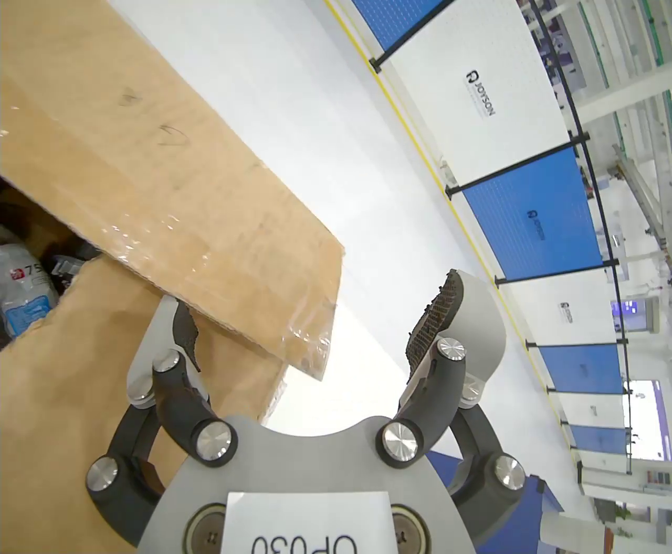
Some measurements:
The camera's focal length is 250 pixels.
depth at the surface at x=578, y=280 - 2.6 m
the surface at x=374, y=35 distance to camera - 2.0 m
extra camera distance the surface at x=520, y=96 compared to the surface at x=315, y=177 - 0.4 m
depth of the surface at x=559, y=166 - 2.0 m
